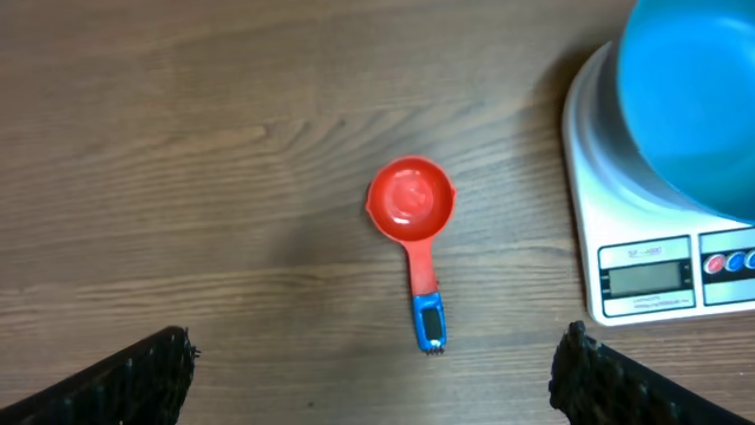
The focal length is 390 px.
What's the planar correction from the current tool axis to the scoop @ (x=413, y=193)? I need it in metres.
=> Right: 0.028 m and down: 0.048 m.
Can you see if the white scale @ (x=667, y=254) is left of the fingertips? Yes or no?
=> No.
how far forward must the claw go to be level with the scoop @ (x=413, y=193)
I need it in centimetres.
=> ~21.0 cm.
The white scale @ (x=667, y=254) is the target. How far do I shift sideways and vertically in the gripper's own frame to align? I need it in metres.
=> Right: 0.214 m and down: 0.079 m.
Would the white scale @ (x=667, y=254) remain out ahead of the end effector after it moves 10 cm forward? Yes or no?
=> Yes.
